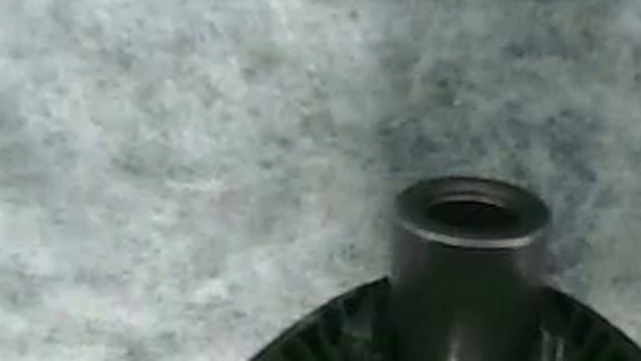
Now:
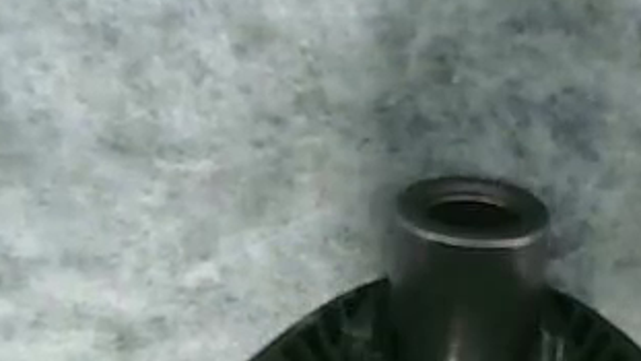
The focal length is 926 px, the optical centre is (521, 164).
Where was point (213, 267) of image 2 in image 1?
[221, 284]
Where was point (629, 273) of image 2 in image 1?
[626, 289]
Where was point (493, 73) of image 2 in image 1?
[493, 96]
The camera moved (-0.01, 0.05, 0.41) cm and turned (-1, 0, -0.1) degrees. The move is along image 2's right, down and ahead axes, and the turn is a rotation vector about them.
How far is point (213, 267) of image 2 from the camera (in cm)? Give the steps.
In image 1: (221, 284)
Lens distortion: small
Corrected for the turn = (221, 284) rotated by (1, 0, 0.1) degrees = (221, 267)
Shift in x = 221 - 213 = 8 px, too small to triangulate
Depth by eye ~ 12.6 cm
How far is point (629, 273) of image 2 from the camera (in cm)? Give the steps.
In image 1: (626, 289)
Lens distortion: small
Corrected for the turn = (626, 289) rotated by (1, 0, 0.1) degrees = (626, 273)
Shift in x = 626 - 629 = -3 px, too small to triangulate
Depth by eye ~ 12.4 cm
